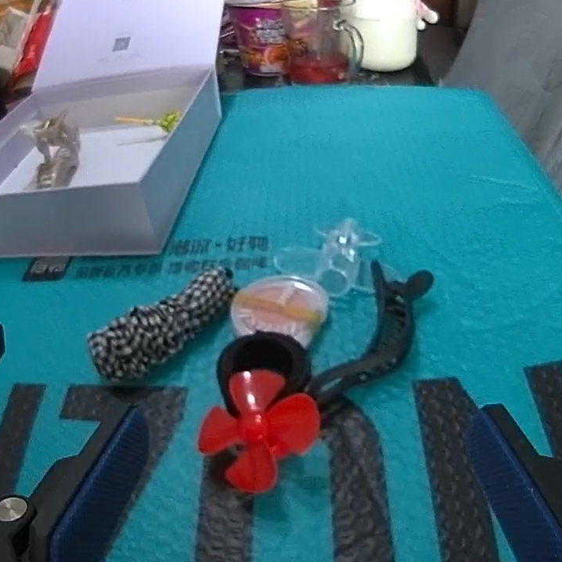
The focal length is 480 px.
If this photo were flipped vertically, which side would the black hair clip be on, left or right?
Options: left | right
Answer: right
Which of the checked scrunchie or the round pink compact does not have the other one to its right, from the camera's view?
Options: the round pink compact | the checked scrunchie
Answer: the round pink compact
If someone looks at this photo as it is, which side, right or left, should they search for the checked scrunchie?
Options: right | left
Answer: left
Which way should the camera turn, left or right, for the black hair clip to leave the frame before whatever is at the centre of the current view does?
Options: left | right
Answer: left
